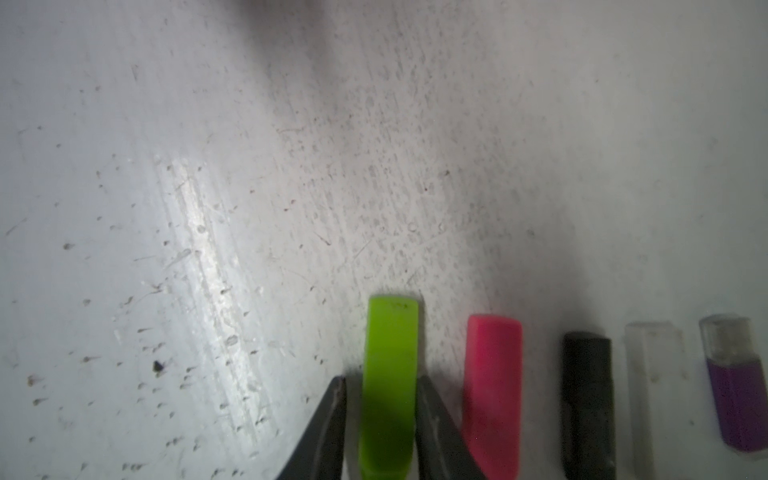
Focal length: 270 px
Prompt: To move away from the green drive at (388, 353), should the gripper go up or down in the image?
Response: Down

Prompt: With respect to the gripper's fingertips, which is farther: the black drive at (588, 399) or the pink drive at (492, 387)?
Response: The black drive

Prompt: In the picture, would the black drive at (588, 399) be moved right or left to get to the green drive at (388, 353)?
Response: Left

